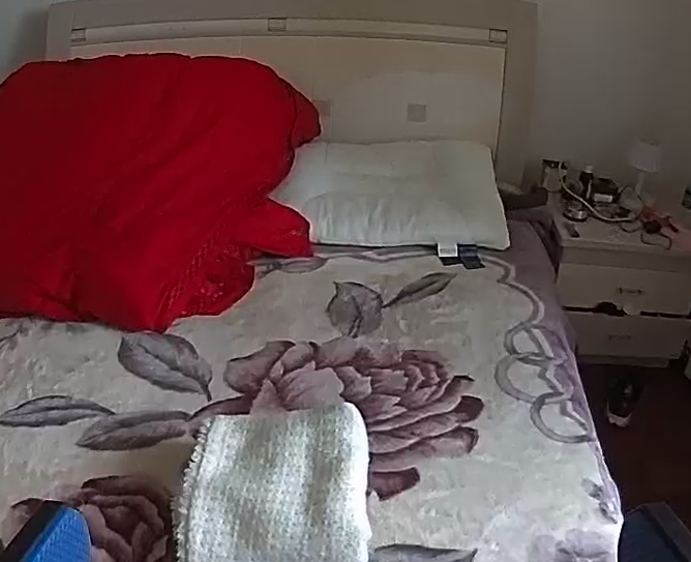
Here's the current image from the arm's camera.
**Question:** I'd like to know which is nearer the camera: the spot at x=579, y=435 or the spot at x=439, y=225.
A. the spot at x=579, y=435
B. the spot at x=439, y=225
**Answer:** A

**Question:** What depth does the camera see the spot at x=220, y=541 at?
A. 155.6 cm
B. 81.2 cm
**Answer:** B

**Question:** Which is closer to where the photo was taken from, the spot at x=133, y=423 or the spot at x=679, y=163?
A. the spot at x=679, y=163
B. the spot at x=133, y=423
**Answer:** B

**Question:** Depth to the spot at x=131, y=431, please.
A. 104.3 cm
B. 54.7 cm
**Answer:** A

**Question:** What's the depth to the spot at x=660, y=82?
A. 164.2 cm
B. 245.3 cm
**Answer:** A

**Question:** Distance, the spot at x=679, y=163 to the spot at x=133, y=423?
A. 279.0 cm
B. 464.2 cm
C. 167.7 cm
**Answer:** C

